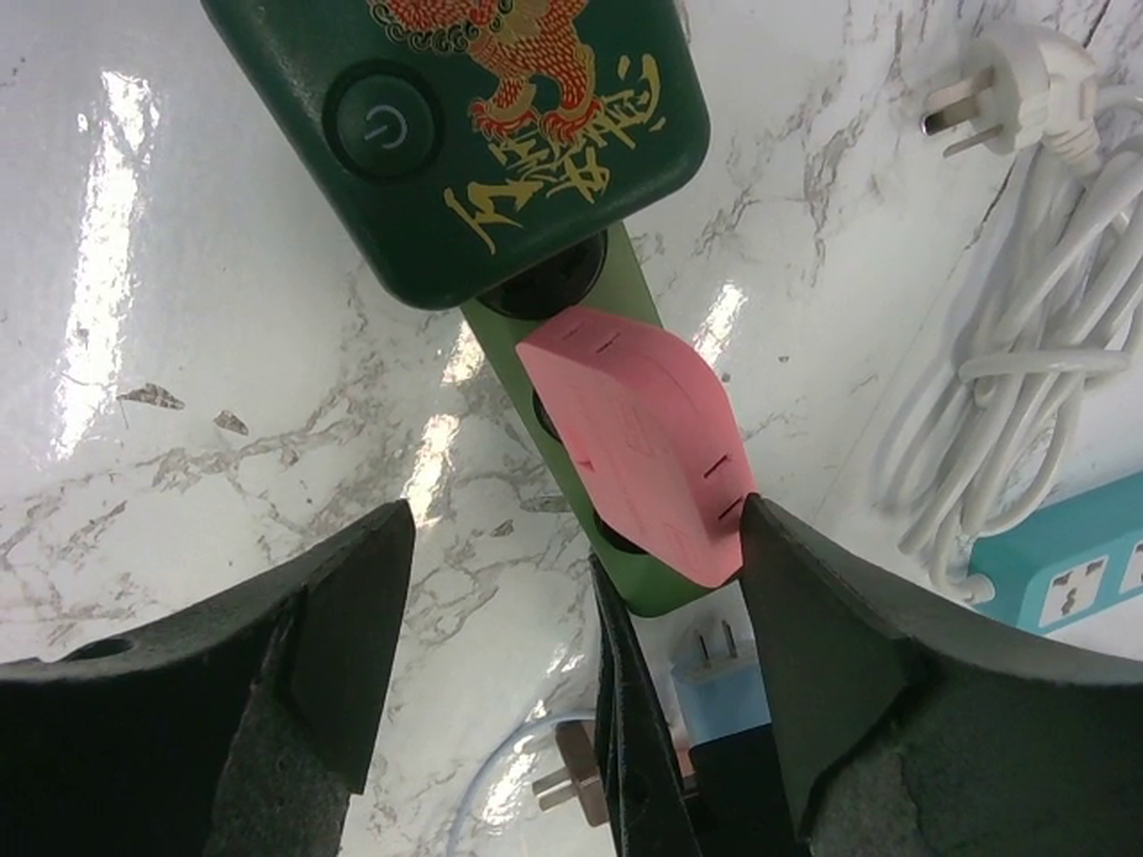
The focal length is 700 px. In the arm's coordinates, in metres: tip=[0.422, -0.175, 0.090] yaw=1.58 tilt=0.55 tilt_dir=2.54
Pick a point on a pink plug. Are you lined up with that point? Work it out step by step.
Pink plug: at (633, 436)
Where the gripper would land: (493, 390)
Offset right in the image ≈ 0.015 m
Offset up in the image ≈ 0.015 m (as if seen from straight overhead; perspective puts the point's pixel below the landing spot)
Image right, in the arm's axes = (cos(yaw), sin(yaw)) = (cos(1.58), sin(1.58)) = (-0.009, 1.000)
Image up, in the arm's axes = (-sin(yaw), cos(yaw)) = (-1.000, -0.009)
Move = offset right · image right + offset up · image up = 0.015 · (-0.009, 1.000) + 0.015 · (-1.000, -0.009) = (-0.015, 0.015) m
New position = tip + move = (0.422, -0.175) + (-0.015, 0.015) = (0.407, -0.160) m
Length of the move = √((-0.015)² + 0.015²) = 0.021 m
Lined up (within 0.02 m)? 0.021 ≥ 0.02, so no
